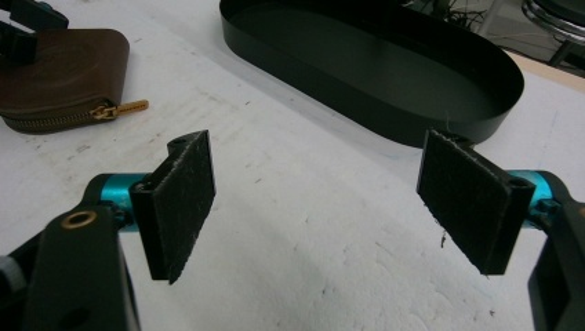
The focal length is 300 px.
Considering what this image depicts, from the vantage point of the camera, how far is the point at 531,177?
8.3cm

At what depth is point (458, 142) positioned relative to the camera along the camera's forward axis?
9.2 centimetres

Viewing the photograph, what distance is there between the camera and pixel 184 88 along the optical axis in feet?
0.847

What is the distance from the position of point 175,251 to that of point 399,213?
0.148 meters

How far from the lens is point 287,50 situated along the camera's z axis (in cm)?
30.6

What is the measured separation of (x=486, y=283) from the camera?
0.534ft

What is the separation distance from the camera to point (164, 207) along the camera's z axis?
0.074m

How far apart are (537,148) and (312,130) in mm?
177

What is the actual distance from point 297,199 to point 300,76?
0.114 m

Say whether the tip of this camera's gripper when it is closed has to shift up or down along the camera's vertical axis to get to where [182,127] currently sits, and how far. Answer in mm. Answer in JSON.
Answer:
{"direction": "up", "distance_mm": 35}

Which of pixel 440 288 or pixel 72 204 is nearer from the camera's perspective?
pixel 440 288

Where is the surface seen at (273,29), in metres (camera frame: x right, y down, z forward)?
(-0.020, -0.151, 0.333)

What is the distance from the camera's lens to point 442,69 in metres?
0.296

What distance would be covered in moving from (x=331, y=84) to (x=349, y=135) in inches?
1.68

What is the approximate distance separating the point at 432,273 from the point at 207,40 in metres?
0.292

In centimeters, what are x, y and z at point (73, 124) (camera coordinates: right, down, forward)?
(-16.1, -3.0, 22.0)

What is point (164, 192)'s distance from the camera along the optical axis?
0.243ft

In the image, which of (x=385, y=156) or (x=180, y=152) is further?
(x=385, y=156)

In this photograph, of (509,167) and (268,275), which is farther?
(509,167)

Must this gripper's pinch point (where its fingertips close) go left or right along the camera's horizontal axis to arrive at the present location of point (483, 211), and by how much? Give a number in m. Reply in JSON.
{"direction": "right", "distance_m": 0.041}

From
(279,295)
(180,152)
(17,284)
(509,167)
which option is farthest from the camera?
(509,167)

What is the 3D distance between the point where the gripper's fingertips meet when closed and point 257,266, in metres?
0.076

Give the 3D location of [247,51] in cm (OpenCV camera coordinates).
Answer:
(-4.1, -10.6, 27.9)

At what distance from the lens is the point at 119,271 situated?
0.054 metres

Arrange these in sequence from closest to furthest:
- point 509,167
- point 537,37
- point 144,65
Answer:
1. point 509,167
2. point 144,65
3. point 537,37

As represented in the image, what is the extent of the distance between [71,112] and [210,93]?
0.101 metres

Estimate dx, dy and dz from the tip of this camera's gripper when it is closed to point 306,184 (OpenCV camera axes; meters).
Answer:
(0.001, 0.006, 0.087)
